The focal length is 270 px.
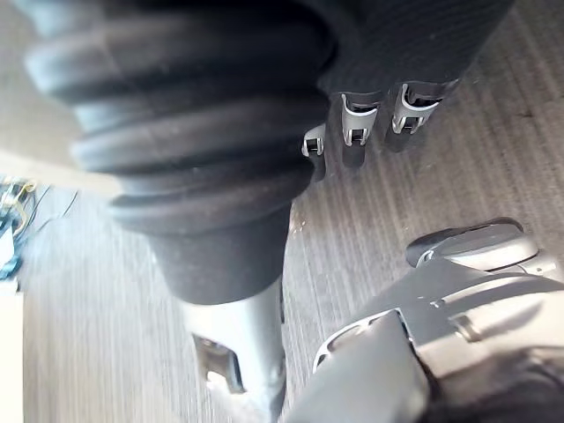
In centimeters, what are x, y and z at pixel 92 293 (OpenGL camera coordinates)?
(-65.1, -25.0, -94.5)

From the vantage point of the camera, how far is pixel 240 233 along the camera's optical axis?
0.202ft

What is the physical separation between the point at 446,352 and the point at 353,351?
0.135ft

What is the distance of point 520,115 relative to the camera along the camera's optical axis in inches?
19.98

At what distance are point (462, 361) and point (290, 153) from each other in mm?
118

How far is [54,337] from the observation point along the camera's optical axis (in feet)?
3.280

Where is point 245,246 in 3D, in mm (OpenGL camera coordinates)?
(-7, -6, -64)

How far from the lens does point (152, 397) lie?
2.566 ft

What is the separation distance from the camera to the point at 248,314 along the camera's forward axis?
0.106 m

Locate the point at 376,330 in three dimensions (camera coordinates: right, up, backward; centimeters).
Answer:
(5.7, -6.1, -15.1)

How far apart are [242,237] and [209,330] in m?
0.065

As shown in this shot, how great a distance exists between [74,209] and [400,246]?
3.851ft

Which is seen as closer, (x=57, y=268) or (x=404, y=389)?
(x=404, y=389)

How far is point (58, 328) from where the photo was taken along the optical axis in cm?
99.7

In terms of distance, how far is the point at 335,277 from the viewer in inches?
23.85

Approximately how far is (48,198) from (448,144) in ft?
4.774

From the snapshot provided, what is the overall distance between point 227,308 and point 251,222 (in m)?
0.053

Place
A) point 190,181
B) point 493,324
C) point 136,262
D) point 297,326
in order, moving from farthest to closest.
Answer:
1. point 136,262
2. point 297,326
3. point 493,324
4. point 190,181

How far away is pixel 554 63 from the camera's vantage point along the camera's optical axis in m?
0.494

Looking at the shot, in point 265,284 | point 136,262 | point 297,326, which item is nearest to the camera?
point 265,284

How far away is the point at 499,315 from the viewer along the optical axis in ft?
0.406

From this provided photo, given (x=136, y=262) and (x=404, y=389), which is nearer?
(x=404, y=389)

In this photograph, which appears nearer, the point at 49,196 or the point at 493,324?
the point at 493,324
